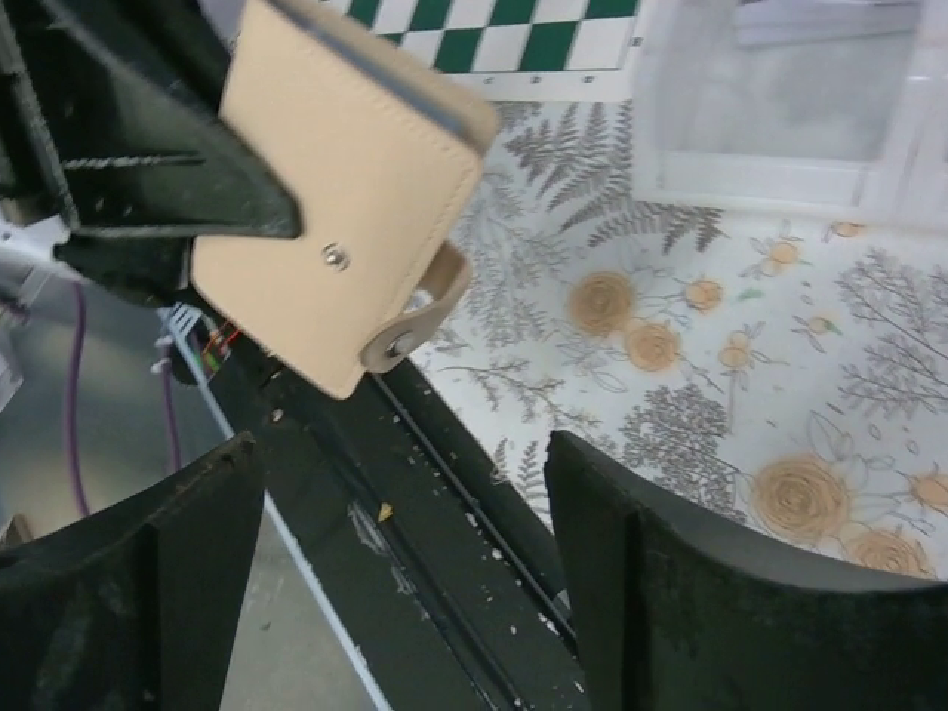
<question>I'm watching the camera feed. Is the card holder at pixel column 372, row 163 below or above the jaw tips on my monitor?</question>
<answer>Above</answer>
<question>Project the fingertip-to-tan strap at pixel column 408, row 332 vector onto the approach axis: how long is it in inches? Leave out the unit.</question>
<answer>2.2</answer>
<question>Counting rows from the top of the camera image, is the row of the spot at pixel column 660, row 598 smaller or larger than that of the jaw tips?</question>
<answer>Larger</answer>
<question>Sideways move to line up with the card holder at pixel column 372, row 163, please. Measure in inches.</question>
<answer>0.3 left</answer>
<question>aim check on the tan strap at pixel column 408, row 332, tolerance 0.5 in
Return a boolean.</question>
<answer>False</answer>
